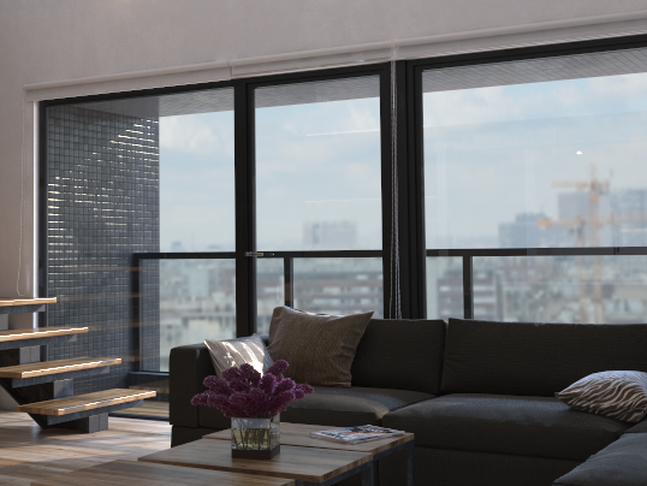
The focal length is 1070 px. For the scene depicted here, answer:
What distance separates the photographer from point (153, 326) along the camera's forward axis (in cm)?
657

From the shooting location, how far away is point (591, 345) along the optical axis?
4779mm

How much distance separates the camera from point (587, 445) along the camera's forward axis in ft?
13.3

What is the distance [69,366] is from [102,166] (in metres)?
1.35

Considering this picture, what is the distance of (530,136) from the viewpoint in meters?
5.51

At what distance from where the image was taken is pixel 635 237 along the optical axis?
208 inches

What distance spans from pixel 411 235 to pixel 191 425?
1.64 meters

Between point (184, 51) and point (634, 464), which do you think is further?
point (184, 51)

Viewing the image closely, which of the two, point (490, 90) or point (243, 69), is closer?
point (490, 90)

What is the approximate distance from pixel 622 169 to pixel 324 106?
5.55 ft

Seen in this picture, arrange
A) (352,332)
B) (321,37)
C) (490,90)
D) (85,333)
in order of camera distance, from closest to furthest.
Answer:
(352,332) → (490,90) → (321,37) → (85,333)

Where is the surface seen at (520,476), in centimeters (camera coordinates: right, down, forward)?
(75, 89, 418)

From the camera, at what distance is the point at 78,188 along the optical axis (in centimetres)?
685

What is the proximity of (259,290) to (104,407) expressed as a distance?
44.2 inches

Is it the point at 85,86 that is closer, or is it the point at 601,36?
the point at 601,36

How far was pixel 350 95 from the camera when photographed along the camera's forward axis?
598cm

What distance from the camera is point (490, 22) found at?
5517 millimetres

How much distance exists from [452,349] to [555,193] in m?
1.01

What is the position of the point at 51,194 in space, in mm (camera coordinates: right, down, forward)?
(-1801, -321, 6958)

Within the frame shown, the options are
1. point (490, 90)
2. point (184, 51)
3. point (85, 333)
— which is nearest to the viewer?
point (490, 90)

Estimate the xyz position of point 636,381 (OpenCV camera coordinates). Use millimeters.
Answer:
(1221, 540, 4276)

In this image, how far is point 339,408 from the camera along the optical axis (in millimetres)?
4571

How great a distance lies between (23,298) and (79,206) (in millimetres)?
692
